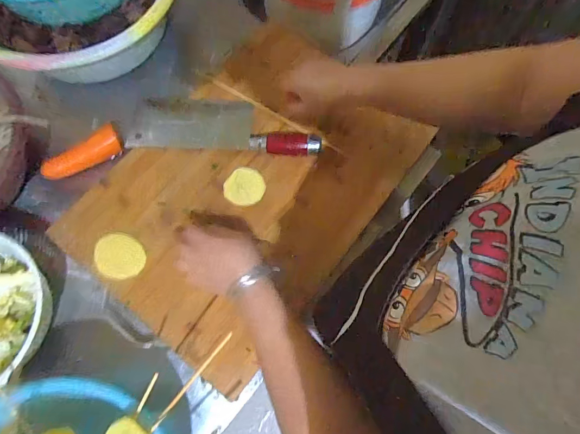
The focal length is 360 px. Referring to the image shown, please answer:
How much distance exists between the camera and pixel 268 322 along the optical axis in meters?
0.402

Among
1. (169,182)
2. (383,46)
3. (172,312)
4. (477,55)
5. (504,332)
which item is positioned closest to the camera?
(504,332)

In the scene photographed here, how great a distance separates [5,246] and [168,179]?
0.750ft

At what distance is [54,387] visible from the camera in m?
0.398

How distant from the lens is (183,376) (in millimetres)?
486

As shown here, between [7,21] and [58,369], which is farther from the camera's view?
[7,21]

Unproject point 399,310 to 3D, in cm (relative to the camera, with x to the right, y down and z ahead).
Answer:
(6.9, 5.9, 22.7)

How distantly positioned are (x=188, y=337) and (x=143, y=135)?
32.0 cm

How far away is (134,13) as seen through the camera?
629 mm

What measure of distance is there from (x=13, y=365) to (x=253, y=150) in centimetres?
40.7

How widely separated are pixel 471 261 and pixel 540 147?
8.9cm

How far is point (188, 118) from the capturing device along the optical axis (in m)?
0.581

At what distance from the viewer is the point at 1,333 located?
468mm

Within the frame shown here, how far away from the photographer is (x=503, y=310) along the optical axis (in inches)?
7.15

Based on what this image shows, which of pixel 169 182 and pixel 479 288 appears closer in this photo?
pixel 479 288

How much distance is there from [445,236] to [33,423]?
47.2cm

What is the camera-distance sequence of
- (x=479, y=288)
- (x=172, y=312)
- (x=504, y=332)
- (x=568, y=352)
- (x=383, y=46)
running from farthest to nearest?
(x=383, y=46), (x=172, y=312), (x=479, y=288), (x=504, y=332), (x=568, y=352)

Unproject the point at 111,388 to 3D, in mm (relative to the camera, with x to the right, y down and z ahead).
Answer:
(-198, 190, 400)

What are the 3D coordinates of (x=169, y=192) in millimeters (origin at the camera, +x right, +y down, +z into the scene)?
(-180, -36, 539)

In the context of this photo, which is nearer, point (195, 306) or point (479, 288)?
point (479, 288)

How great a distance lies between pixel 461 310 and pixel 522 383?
0.046m

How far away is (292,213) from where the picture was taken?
20.89 inches

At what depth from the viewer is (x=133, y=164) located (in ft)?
1.811
